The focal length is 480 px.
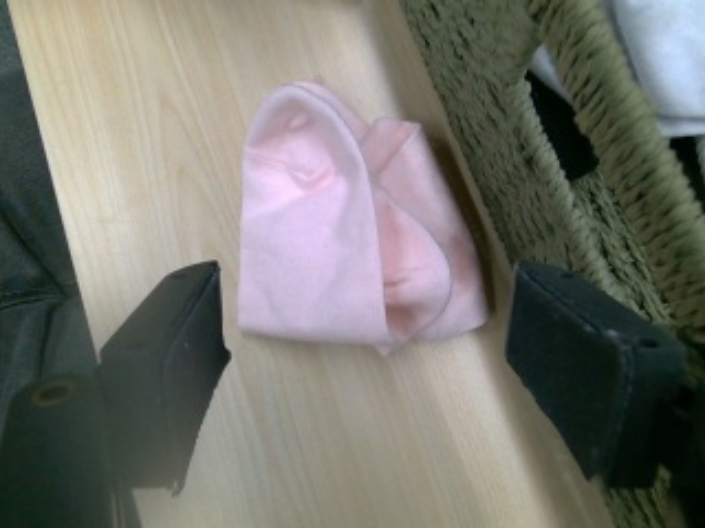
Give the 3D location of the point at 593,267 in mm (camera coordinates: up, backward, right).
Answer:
(-1, -146, 71)

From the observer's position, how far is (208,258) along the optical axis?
0.233m

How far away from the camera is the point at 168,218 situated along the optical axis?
0.777ft

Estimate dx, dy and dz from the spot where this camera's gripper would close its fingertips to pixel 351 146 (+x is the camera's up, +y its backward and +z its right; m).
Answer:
(0.052, -0.073, -0.002)

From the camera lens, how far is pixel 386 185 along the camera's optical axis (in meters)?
0.207

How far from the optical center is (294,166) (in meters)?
0.215

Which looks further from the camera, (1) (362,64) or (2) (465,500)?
(1) (362,64)

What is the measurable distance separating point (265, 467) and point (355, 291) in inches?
3.95

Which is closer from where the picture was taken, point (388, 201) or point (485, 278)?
point (388, 201)

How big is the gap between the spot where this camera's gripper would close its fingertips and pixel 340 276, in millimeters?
79

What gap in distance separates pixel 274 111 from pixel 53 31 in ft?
0.493

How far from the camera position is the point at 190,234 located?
0.235 m

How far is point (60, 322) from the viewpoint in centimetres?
33.8

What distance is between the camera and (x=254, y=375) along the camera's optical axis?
22.5 cm

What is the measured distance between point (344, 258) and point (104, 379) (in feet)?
0.426

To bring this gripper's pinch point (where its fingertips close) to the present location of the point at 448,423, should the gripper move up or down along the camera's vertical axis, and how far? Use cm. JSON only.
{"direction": "down", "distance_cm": 6.5}

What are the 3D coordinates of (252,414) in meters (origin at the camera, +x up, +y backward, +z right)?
(-0.071, -0.224, -0.047)

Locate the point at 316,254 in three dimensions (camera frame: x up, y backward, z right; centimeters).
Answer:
(0.4, -20.1, -1.5)

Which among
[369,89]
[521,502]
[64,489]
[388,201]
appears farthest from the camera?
[369,89]

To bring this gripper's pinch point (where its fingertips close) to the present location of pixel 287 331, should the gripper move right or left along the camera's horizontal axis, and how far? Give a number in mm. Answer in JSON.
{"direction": "left", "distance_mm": 31}

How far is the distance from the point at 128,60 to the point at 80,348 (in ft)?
0.672

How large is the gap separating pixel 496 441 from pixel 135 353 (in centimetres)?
18.7

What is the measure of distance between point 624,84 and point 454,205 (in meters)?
0.104

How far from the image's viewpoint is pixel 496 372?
217mm

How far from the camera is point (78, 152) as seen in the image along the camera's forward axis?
245 mm

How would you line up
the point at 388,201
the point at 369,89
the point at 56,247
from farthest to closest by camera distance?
the point at 56,247
the point at 369,89
the point at 388,201

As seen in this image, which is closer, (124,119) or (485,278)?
(485,278)
